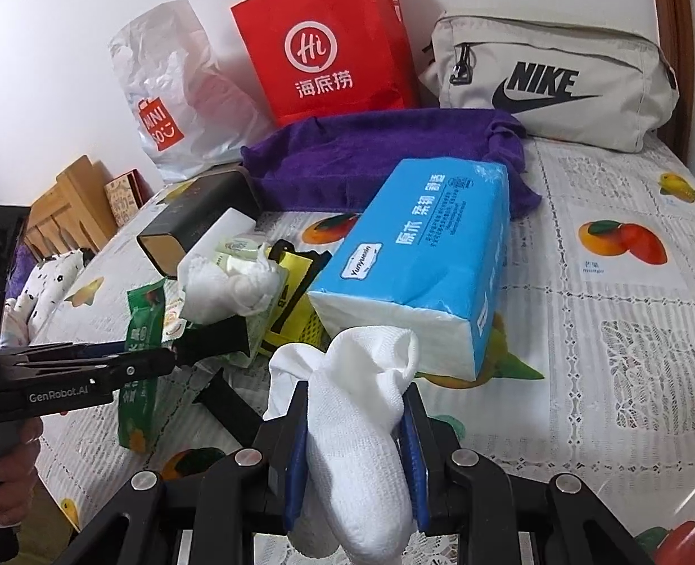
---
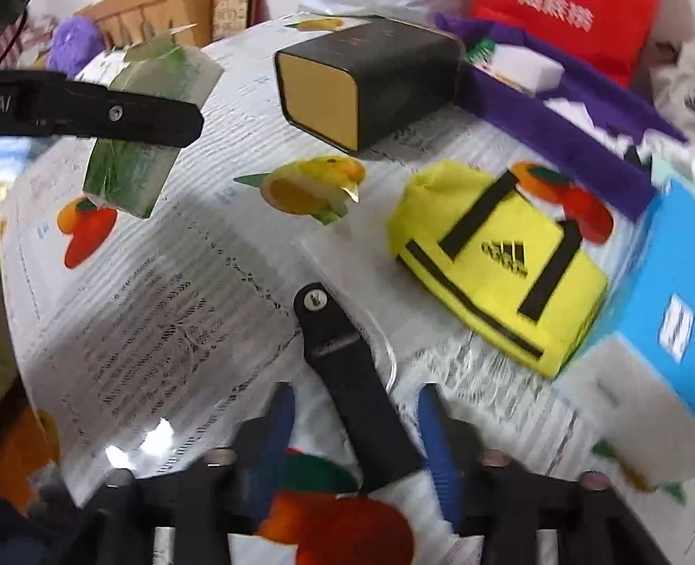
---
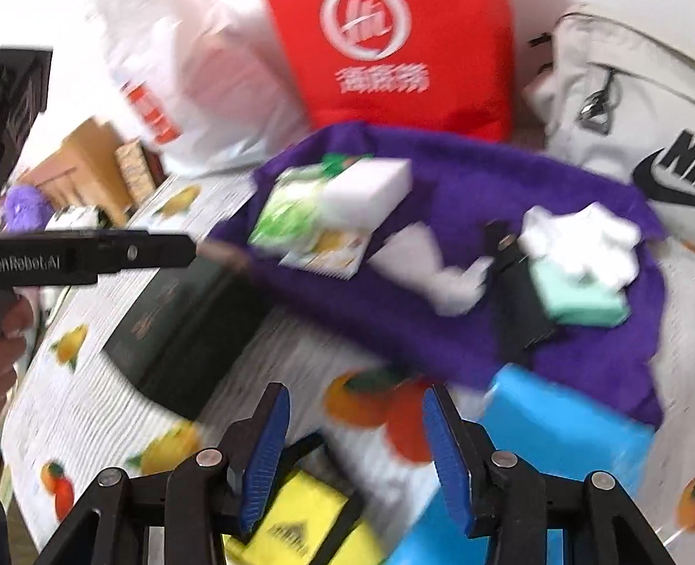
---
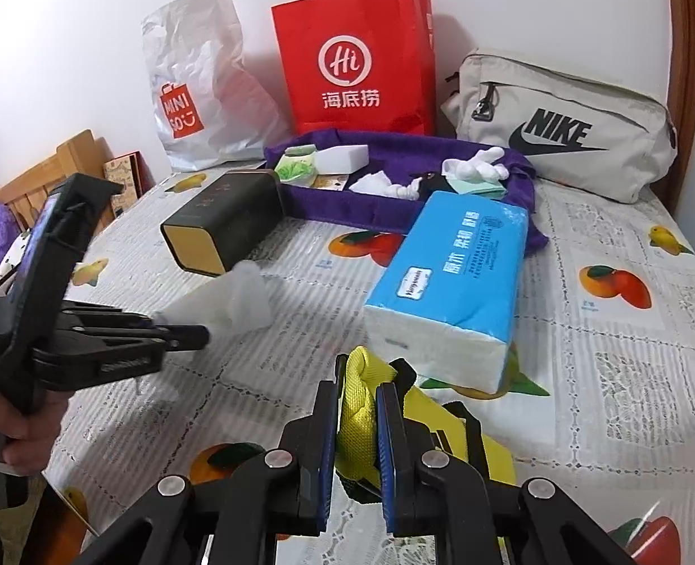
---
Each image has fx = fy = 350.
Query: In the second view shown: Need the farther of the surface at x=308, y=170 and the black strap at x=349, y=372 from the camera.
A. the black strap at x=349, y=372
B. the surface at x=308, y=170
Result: B. the surface at x=308, y=170
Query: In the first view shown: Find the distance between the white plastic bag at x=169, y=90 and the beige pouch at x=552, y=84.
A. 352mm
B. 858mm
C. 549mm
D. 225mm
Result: C. 549mm
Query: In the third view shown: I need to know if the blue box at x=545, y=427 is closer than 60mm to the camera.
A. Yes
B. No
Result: B. No
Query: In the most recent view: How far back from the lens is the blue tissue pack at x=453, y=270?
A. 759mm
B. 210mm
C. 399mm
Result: B. 210mm
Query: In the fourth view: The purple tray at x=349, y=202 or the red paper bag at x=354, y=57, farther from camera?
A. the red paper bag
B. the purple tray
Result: A. the red paper bag
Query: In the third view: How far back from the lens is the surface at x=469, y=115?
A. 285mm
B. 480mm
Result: A. 285mm
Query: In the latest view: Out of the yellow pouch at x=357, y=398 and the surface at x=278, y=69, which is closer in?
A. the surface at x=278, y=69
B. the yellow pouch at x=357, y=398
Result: B. the yellow pouch at x=357, y=398
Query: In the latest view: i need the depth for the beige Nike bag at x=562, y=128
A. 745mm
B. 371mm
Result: B. 371mm
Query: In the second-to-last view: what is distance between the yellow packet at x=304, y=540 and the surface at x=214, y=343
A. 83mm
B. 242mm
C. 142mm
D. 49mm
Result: C. 142mm
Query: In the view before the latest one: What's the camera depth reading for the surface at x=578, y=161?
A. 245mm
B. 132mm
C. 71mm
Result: A. 245mm
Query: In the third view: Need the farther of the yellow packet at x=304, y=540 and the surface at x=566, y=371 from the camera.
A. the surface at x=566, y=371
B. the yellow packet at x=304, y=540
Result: A. the surface at x=566, y=371
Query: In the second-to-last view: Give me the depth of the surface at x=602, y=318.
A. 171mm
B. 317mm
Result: A. 171mm
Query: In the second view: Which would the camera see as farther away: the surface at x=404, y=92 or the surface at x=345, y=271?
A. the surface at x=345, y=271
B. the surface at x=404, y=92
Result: B. the surface at x=404, y=92
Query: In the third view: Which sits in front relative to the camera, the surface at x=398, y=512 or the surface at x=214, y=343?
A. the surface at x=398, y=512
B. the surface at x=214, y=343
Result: A. the surface at x=398, y=512
